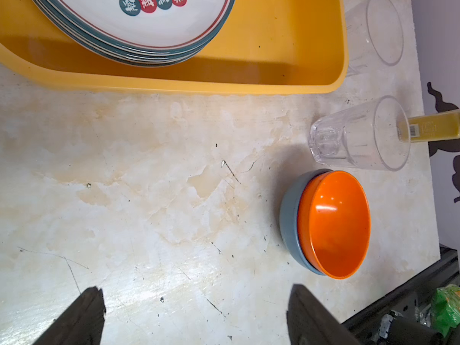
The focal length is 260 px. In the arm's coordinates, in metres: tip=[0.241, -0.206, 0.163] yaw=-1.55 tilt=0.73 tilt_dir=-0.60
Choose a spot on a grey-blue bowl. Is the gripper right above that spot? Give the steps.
Grey-blue bowl: at (292, 198)
Where the gripper would land: (110, 235)
Offset right in the image: about 0.195 m
Offset up in the image: about 0.027 m
Image right, in the arm's axes = (cos(yaw), sin(yaw)) = (cos(-1.55), sin(-1.55)) = (0.021, -1.000)
Image up, in the arm's axes = (-sin(yaw), cos(yaw)) = (1.000, 0.021)
Move = offset right * image right + offset up * image up = 0.195 * (0.021, -1.000) + 0.027 * (1.000, 0.021) = (0.031, -0.194) m
Target = tip + move = (0.241, -0.206) + (0.031, -0.194) = (0.272, -0.400) m
Length of the move = sqrt(0.031^2 + (-0.194)^2) = 0.196 m
Lined up (within 0.02 m)? 0.196 >= 0.02, so no
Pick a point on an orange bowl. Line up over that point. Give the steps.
Orange bowl: at (335, 220)
Where the gripper would land: (110, 235)
Offset right in the image: about 0.277 m
Offset up in the image: about -0.002 m
Image right, in the arm's axes = (cos(yaw), sin(yaw)) = (cos(-1.55), sin(-1.55)) = (0.021, -1.000)
Image up, in the arm's axes = (-sin(yaw), cos(yaw)) = (1.000, 0.021)
Move = offset right * image right + offset up * image up = 0.277 * (0.021, -1.000) + (-0.002) * (1.000, 0.021) = (0.004, -0.277) m
Target = tip + move = (0.241, -0.206) + (0.004, -0.277) = (0.245, -0.483) m
Length of the move = sqrt(0.004^2 + (-0.277)^2) = 0.277 m
Lined up to begin with (within 0.02 m)? 0.277 >= 0.02, so no
